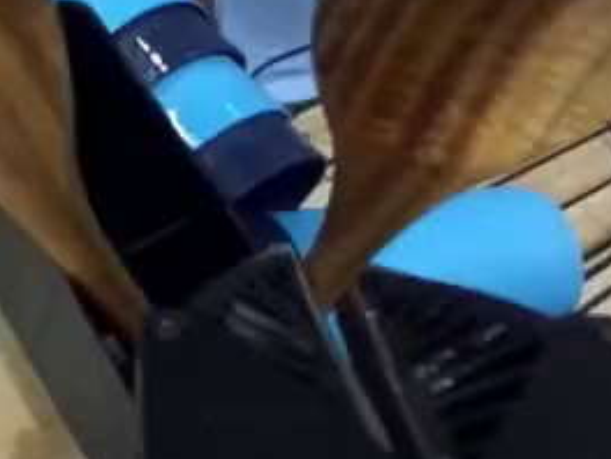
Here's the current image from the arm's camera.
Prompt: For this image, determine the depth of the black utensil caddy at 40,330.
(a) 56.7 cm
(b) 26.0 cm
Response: (b)

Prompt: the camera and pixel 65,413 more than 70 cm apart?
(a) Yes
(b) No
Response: (b)

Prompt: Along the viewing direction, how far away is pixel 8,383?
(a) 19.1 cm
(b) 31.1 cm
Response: (b)

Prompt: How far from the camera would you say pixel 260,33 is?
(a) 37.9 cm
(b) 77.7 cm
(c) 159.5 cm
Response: (a)

